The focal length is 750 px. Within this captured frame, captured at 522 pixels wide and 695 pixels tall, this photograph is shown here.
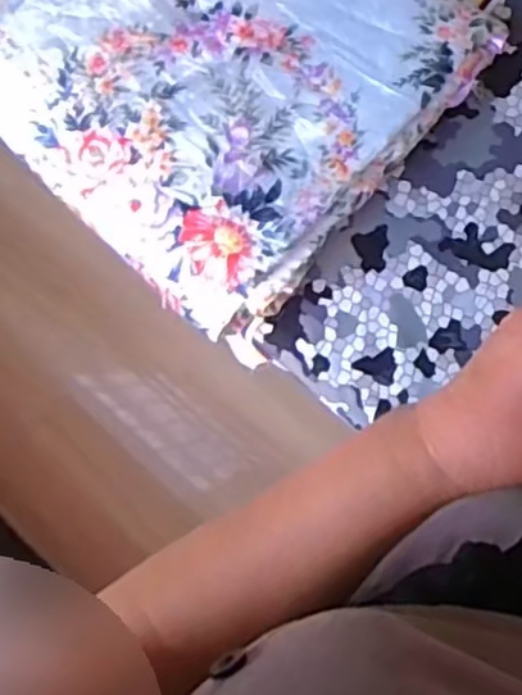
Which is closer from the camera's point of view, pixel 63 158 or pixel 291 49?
pixel 291 49

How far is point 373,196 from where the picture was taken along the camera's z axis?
726 millimetres

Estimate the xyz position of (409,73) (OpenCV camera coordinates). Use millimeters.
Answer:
(136, -253, 650)

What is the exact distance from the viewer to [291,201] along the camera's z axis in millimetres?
681

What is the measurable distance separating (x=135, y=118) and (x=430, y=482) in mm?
527

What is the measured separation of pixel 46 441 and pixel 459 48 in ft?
3.990

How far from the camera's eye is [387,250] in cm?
72.9

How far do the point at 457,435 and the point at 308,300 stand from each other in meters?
0.447

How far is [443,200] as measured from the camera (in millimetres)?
711

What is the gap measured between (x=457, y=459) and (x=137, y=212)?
1.621ft

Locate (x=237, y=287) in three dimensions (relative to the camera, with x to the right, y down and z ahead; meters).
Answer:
(-0.019, -0.058, 0.697)

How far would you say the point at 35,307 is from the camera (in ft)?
5.209

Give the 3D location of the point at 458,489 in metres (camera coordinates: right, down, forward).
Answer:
(0.082, 0.055, 0.320)

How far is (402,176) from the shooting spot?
722 millimetres

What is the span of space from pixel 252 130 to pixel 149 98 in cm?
11.1

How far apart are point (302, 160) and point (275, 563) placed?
423 millimetres

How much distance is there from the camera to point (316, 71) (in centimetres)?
67.4

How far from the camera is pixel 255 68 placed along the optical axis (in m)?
0.692

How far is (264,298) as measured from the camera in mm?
710
